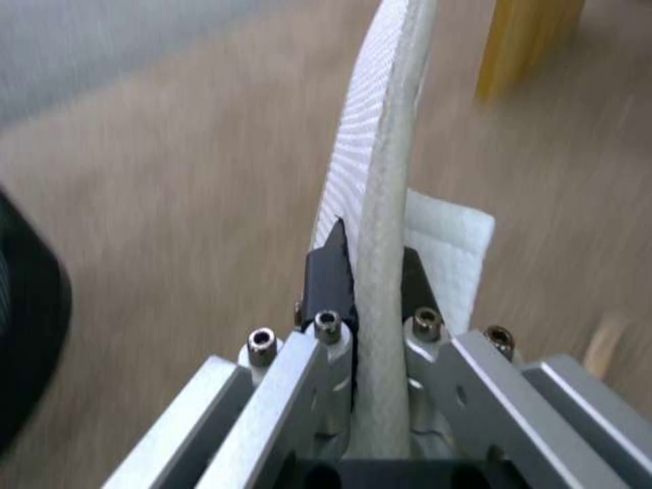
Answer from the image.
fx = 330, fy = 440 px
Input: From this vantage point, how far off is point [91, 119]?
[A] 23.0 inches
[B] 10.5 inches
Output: A
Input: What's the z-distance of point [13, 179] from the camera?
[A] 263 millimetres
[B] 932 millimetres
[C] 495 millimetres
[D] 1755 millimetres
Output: C
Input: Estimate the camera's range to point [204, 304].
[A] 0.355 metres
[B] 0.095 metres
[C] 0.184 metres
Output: A
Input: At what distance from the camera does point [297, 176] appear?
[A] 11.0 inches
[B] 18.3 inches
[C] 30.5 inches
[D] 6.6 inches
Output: B
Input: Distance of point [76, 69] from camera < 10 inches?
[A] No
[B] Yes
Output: A
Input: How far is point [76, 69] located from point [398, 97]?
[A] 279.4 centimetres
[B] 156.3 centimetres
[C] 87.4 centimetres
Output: C
